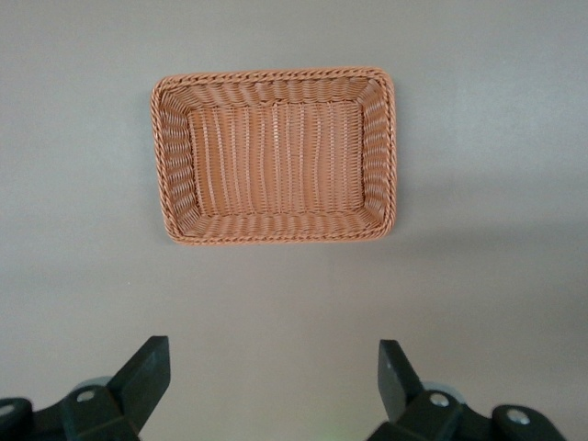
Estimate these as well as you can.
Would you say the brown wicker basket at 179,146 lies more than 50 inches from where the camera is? Nope.
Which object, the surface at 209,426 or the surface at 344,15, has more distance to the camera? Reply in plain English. It's the surface at 209,426.
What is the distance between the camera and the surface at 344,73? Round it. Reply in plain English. I'd estimate 19 inches.
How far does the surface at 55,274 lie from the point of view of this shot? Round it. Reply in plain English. 24 inches or so.
